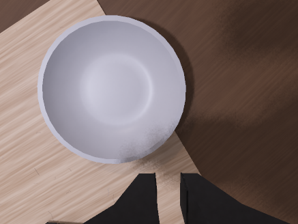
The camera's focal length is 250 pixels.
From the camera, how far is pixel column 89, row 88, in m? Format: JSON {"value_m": 0.163}
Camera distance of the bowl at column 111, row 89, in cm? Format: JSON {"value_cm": 16.3}
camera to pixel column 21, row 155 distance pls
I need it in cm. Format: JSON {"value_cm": 17.5}
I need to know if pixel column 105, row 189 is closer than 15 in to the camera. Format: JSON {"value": true}
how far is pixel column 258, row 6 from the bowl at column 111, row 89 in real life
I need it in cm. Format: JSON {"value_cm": 11.1}
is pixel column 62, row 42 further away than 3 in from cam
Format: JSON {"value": true}
